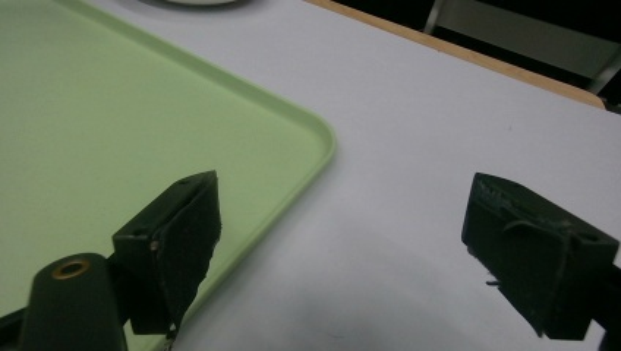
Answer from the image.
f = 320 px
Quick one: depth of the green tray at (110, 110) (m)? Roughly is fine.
approximately 0.22 m

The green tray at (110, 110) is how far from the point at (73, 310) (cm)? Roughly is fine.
approximately 21 cm

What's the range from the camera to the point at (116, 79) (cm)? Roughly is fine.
approximately 25 cm

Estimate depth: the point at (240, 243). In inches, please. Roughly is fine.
approximately 7 in

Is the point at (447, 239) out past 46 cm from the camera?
no

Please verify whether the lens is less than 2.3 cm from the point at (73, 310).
no

